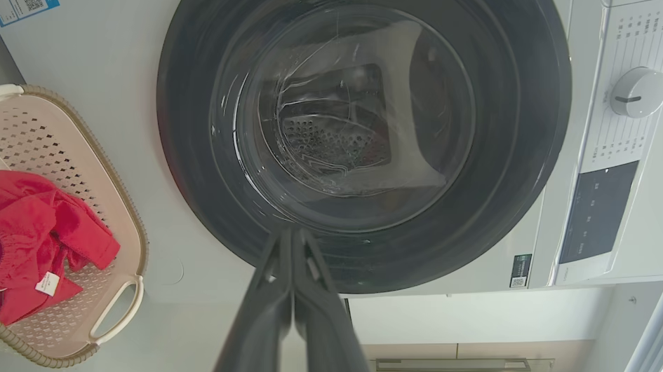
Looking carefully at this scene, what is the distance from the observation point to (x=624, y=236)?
447 mm

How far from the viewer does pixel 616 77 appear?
0.335 meters

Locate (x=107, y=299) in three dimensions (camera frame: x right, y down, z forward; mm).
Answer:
(-265, 137, 381)

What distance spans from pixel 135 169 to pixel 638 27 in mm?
550

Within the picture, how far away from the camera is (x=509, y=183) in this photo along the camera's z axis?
15.15 inches

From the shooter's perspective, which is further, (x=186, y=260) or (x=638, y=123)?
(x=186, y=260)

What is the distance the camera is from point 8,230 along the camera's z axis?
28.2 cm

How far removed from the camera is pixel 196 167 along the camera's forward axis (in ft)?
1.337

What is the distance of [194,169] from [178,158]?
0.076 ft

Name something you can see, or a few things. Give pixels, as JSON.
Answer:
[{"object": "door", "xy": [361, 106]}]

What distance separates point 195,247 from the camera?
0.515m

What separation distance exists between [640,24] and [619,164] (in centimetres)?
14.3

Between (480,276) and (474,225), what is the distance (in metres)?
0.096

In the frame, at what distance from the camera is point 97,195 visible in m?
0.404

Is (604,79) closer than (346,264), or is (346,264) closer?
(604,79)

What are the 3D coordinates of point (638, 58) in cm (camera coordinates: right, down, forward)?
(26.7, -11.2, 32.6)

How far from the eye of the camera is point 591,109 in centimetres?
35.2

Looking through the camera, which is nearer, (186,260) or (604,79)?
(604,79)
